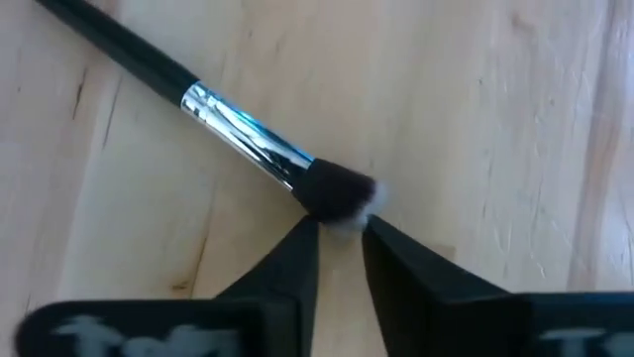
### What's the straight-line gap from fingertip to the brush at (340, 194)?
15 mm.

